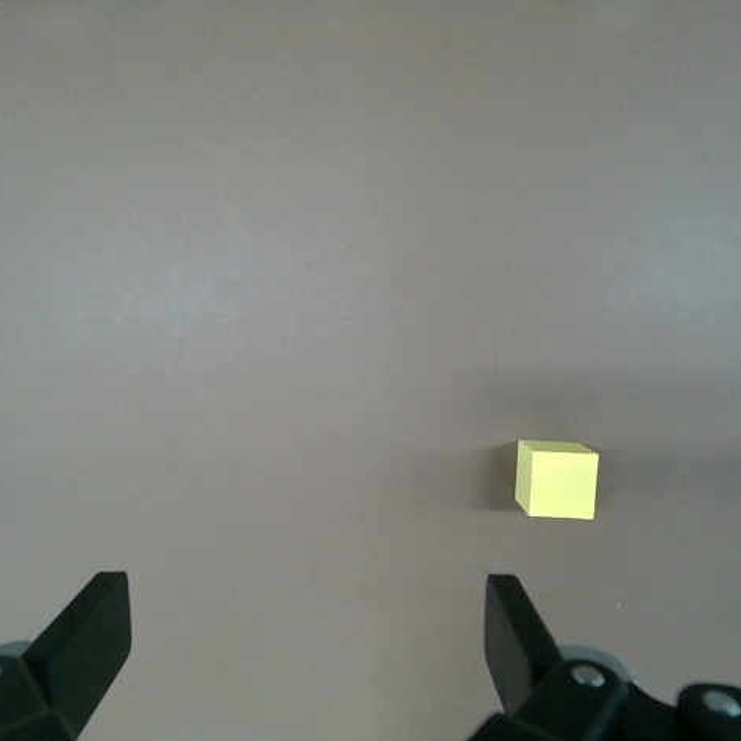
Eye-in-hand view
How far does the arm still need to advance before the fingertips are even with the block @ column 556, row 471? 15.5 inches
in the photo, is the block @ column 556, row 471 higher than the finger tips yes
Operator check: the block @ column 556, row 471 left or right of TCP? right
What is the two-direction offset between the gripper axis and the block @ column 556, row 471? right 8.1 inches, down 2.2 inches
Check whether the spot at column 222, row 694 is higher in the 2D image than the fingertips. no
